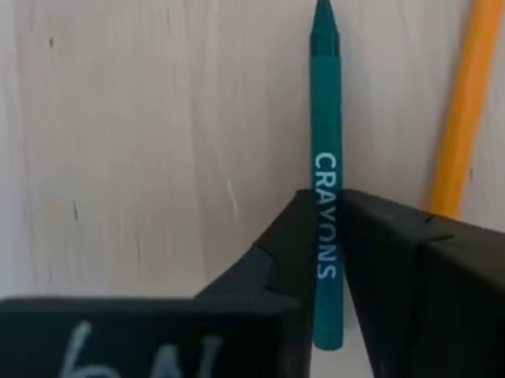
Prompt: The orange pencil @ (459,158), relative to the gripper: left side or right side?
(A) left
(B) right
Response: B

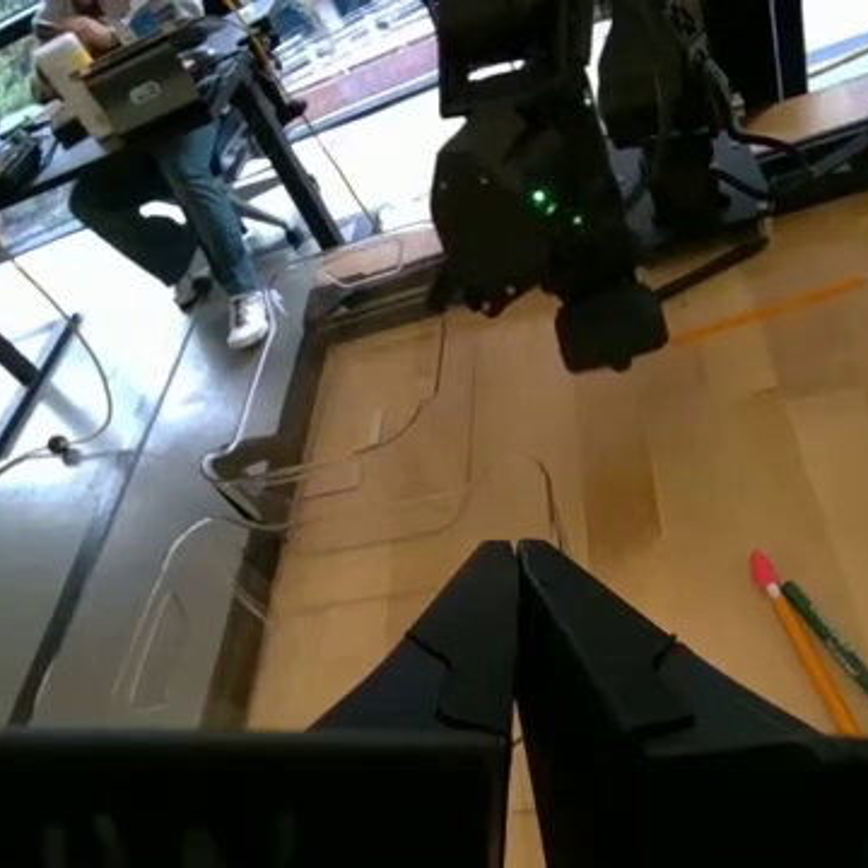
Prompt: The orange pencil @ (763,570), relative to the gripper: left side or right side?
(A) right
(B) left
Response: A

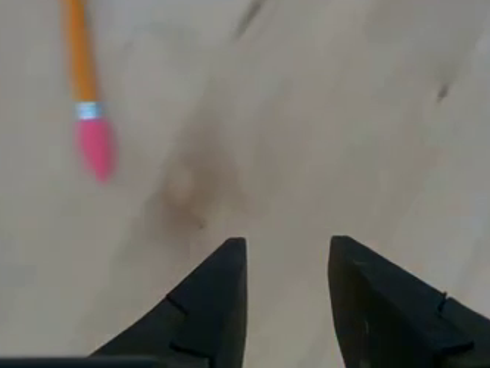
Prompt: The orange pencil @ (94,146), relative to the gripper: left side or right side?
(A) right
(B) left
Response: B

